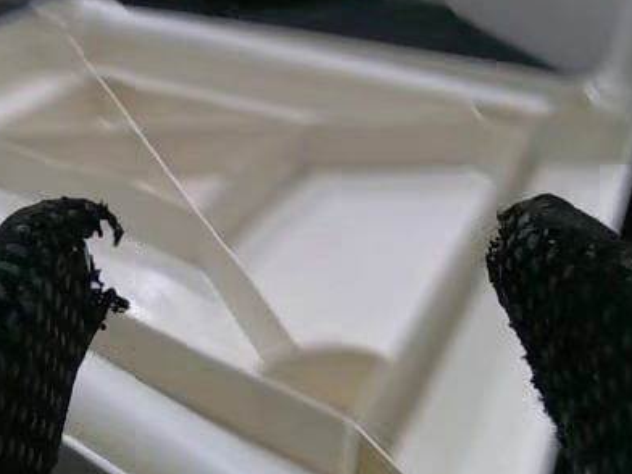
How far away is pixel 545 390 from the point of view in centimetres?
9.4

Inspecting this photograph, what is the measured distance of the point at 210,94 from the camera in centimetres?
41.1

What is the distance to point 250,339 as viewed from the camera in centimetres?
23.8

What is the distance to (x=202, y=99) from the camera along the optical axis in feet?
1.313

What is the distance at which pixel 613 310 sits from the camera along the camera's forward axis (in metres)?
0.078

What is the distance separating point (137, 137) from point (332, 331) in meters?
0.181

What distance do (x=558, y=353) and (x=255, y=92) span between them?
347 mm

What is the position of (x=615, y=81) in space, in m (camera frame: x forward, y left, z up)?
(0.372, -0.163, 0.086)

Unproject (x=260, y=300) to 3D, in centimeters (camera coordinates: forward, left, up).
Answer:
(24.7, 2.1, -2.4)

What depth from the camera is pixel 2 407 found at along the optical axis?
64 millimetres

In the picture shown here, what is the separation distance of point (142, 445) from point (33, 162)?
0.204 meters

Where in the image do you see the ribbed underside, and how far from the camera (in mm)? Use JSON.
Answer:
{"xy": [255, 173], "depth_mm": 332}

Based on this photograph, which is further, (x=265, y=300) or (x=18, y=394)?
(x=265, y=300)

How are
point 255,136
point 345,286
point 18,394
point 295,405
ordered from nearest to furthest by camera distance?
1. point 18,394
2. point 295,405
3. point 345,286
4. point 255,136

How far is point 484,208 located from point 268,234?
97mm

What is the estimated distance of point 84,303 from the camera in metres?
0.089

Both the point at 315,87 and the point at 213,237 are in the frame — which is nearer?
the point at 213,237

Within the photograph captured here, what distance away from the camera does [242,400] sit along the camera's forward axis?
0.650 feet
